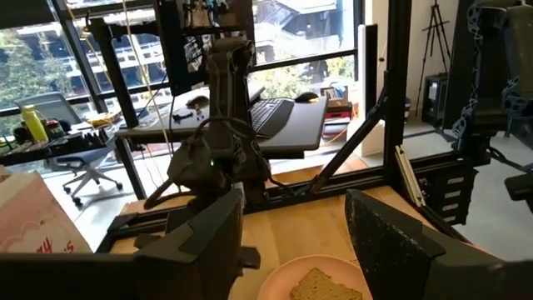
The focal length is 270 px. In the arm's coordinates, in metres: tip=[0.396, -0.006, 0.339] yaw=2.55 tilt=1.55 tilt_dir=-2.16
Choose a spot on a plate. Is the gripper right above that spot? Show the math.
Plate: at (345, 273)
Spot straight below the gripper: below the image
Gap right in the image ≈ 0.078 m
Gap up in the image ≈ 0.256 m
Image right, in the arm's axes = (cos(yaw), sin(yaw)) = (cos(2.55), sin(2.55)) = (-0.830, 0.558)
Image up, in the arm's axes = (-sin(yaw), cos(yaw)) = (-0.558, -0.830)
Move = gap right × image right + gap up × image up = 0.078 × (-0.830, 0.558) + 0.256 × (-0.558, -0.830) = (-0.208, -0.169) m
New position = tip + move = (0.396, -0.006) + (-0.208, -0.169) = (0.188, -0.175) m
Length of the move = √((-0.208)² + (-0.169)²) = 0.268 m
Lined up (within 0.02 m)? 0.268 ≥ 0.02, so no
